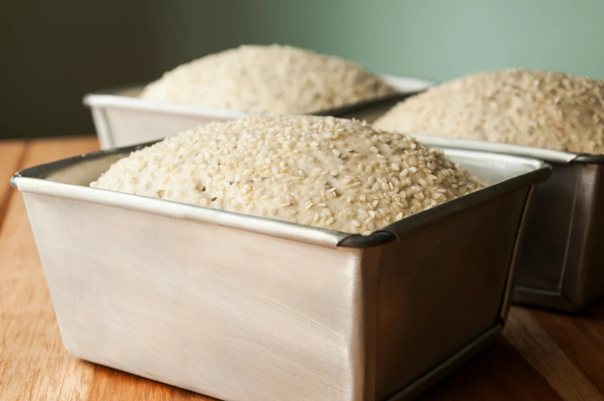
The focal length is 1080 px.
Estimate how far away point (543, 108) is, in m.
0.394
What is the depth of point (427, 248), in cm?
29.1
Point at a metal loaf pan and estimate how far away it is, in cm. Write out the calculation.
Location: (176, 118)
Edge pixels: (92, 118), (431, 85)
Span in the image = sqrt((431 - 92)^2 + (118 - 85)^2) = 341 px
True span ≈ 15.0 cm
Depth = focal length * true span / span in the image = 1080 * 15.0 / 341 = 47.5 cm
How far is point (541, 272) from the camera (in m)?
0.364
